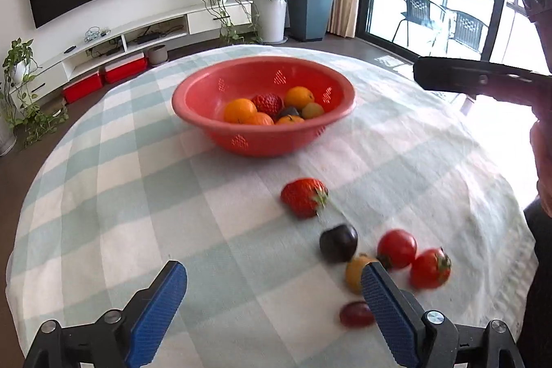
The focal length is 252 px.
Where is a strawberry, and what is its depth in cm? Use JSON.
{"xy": [303, 197], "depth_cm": 19.0}
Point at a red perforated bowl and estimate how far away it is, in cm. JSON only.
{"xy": [323, 125], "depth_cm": 19.6}
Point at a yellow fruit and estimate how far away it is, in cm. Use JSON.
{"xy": [355, 272], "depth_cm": 15.6}
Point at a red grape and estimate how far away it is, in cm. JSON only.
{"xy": [356, 314], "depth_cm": 14.0}
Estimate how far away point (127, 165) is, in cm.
24.9
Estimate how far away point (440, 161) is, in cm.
25.8
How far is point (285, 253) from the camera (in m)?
0.186
